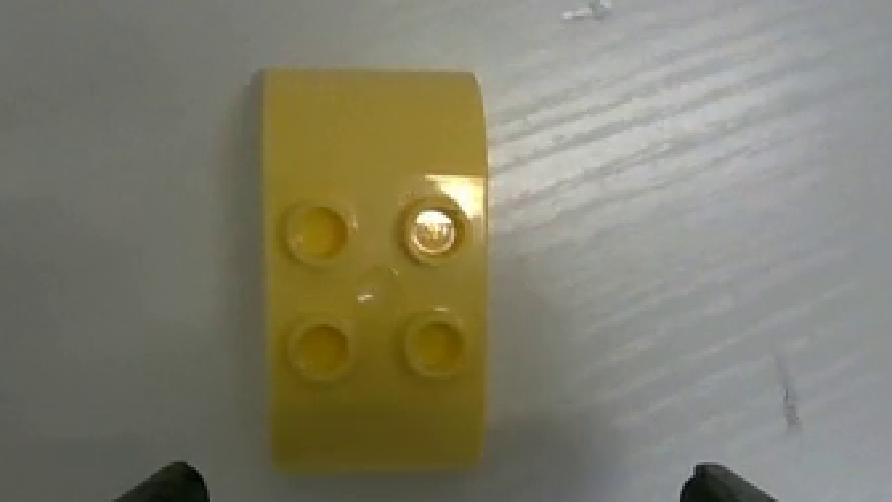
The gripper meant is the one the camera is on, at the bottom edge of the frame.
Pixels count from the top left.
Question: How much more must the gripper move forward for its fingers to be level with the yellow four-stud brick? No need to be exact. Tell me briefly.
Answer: Looks like 2 centimetres.

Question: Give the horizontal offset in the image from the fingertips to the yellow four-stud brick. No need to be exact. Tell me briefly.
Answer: Looks like 1 centimetre left.

